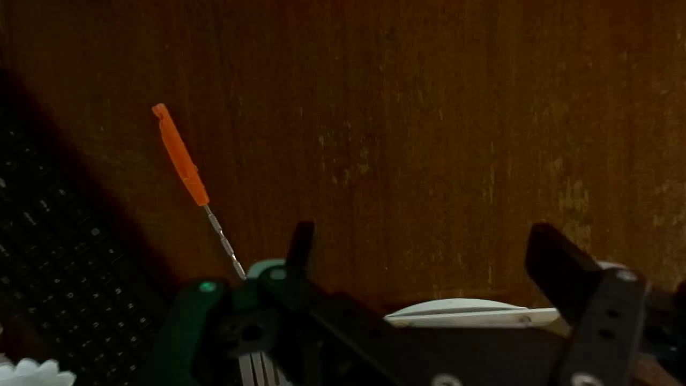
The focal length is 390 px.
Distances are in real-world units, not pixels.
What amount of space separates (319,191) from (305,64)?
12.3 cm

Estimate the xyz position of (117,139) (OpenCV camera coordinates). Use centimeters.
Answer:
(-22.2, -5.4, 38.1)

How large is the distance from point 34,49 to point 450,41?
1.275 ft

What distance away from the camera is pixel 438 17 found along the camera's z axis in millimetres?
367

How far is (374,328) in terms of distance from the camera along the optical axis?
0.086 metres

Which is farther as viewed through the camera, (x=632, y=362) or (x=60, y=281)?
(x=60, y=281)

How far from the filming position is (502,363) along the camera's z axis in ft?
0.276

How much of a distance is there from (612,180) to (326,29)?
0.321 meters

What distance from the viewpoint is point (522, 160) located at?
0.392 meters

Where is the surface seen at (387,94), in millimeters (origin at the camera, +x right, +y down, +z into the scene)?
(40, -97, 378)

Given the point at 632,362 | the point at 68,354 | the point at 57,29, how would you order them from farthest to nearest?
the point at 68,354
the point at 57,29
the point at 632,362

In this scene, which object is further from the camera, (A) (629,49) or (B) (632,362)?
(A) (629,49)

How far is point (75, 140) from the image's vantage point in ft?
1.250

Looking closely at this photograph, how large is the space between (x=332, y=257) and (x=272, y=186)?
95 millimetres

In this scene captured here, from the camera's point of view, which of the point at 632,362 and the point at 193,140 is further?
the point at 193,140

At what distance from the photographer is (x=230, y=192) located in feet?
1.286

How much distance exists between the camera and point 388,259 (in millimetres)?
408

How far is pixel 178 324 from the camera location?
0.093 metres

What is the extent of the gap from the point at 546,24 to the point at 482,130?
113 millimetres

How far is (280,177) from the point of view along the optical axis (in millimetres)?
391

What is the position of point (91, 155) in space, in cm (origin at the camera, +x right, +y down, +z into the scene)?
(-24.8, -3.9, 38.3)

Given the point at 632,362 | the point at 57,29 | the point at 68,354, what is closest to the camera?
the point at 632,362
